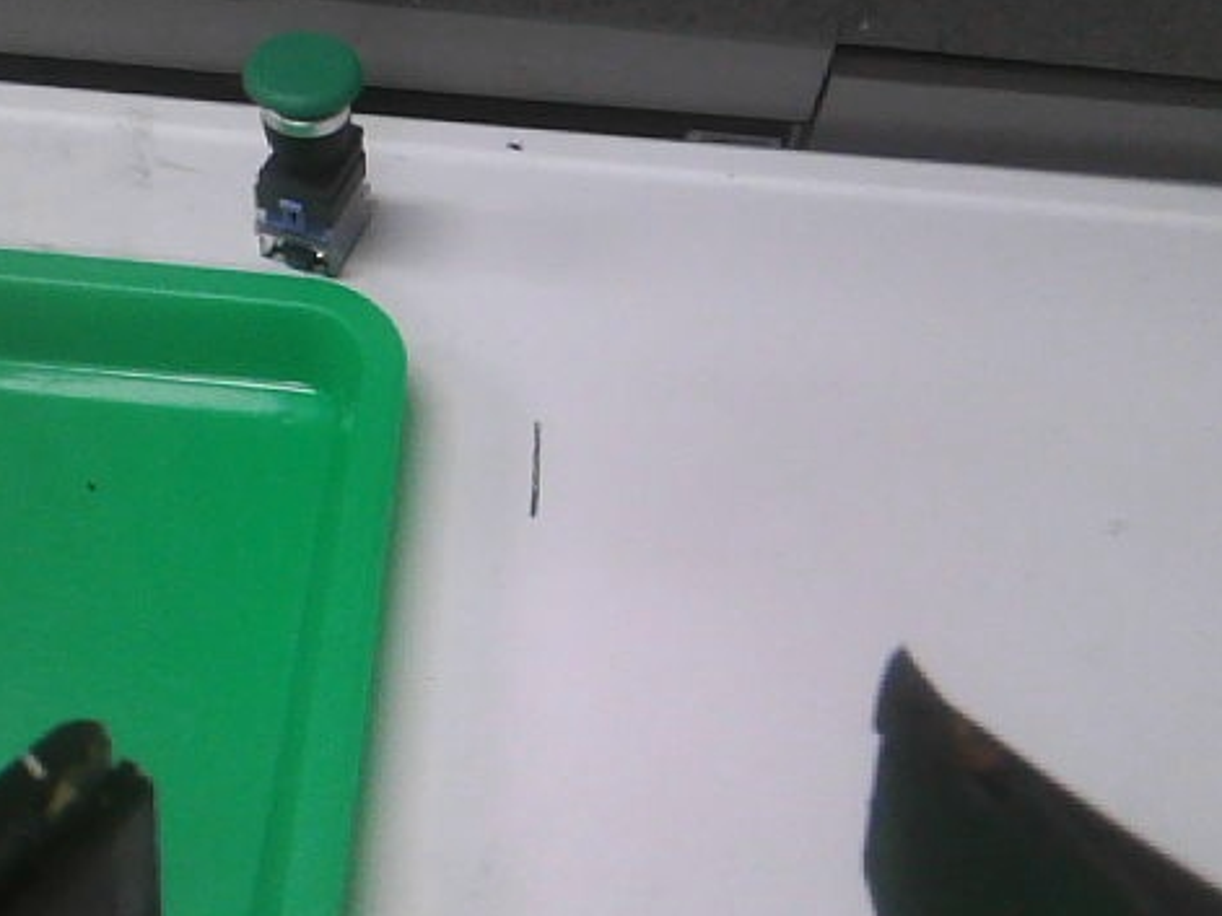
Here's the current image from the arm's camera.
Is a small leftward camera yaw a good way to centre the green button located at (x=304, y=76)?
yes
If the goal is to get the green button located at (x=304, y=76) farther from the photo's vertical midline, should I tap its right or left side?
right
